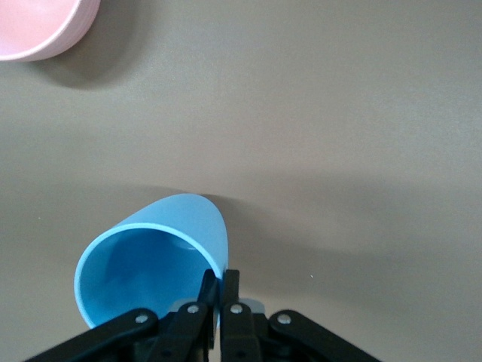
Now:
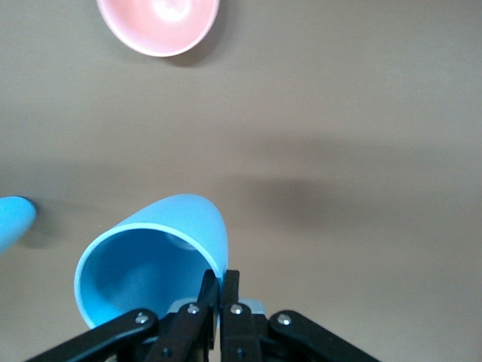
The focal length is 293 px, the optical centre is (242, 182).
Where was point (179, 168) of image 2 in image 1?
[61, 242]
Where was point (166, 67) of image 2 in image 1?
[44, 86]
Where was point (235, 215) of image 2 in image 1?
hidden
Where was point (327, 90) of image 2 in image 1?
[296, 137]
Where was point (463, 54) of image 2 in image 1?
out of view
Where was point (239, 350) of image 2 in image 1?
on the gripper
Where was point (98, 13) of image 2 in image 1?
out of view
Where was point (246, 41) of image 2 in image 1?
[167, 54]
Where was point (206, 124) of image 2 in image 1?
[103, 178]
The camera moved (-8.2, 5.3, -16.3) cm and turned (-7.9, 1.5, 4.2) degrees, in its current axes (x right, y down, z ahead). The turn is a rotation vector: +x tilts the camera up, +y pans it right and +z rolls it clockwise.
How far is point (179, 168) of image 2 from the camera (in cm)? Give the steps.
In image 1: (61, 242)
Lens distortion: small
With the camera's turn undone = (61, 242) rotated by (7.9, -1.5, -4.2) degrees = (58, 215)
Parallax in x = 58 - 179 = -121 px
Pixels from centre = 58 - 242 = -184 px
Depth = (focal length * move right - pixels from centre * move ahead) / parallax = (293 * (-8.2) - (-184) * (-16.3)) / (-121) = (-2402.6 - 2999.2) / (-121) = -5401.8 / (-121) = 44.6 cm
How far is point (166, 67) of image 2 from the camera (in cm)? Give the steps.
In image 1: (44, 86)
Lens distortion: small
With the camera's turn undone = (44, 86) rotated by (7.9, -1.5, -4.2) degrees = (13, 53)
Parallax in x = 13 - 166 = -153 px
Pixels from centre = 13 - 242 = -229 px
Depth = (focal length * move right - pixels from centre * move ahead) / parallax = (293 * (-8.2) - (-229) * (-16.3)) / (-153) = (-2402.6 - 3732.7) / (-153) = -6135.3 / (-153) = 40.1 cm
